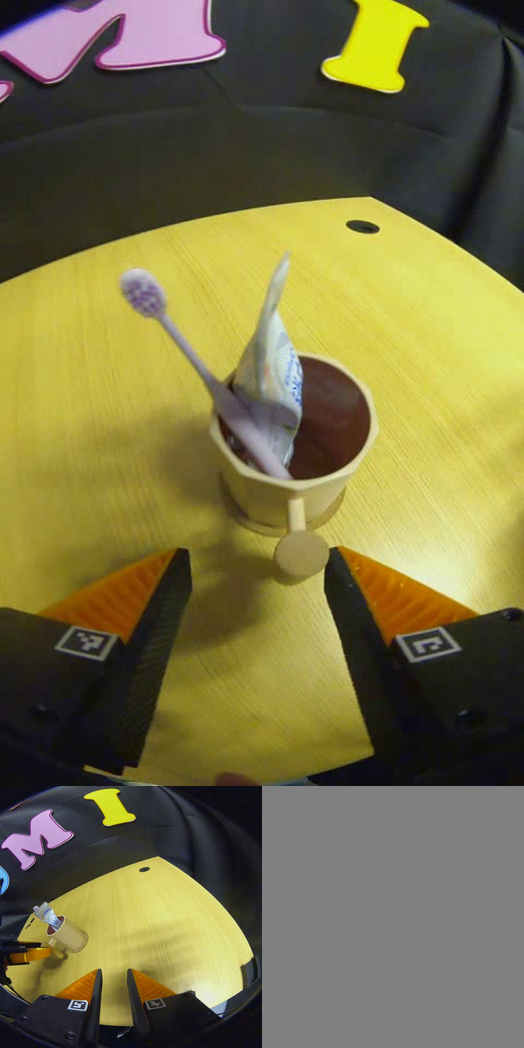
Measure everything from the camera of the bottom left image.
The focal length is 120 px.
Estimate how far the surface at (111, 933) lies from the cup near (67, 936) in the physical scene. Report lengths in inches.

Approximately 5.0 inches.

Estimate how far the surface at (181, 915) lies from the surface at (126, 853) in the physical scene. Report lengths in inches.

Approximately 19.0 inches.

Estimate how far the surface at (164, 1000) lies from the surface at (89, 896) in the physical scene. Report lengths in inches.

Approximately 21.8 inches.

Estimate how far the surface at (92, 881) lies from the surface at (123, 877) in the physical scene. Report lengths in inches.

Approximately 8.5 inches.

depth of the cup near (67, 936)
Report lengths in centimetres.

Approximately 28.4 centimetres.

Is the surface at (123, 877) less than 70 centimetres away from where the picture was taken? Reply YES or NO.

YES.

